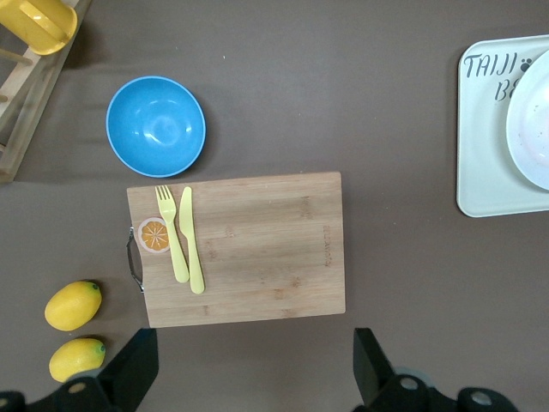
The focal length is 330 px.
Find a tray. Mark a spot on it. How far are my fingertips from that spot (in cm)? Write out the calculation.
Where the fingertips would meet: at (256, 335), depth ≈ 16.4 cm
Tray: at (489, 129), depth ≈ 51.2 cm
Ahead = object depth - fingertip depth = 51.2 - 16.4 = 34.8 cm
Right of the fingertips ≈ 34.0 cm
Down from the fingertips ≈ -18.7 cm
Total distance = √(ahead² + right² + down²) = √(34.8² + 34.0² + (-18.7)²) = 52.1 cm
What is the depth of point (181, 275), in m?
0.53
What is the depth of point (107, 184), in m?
0.52
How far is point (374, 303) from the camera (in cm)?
56.7
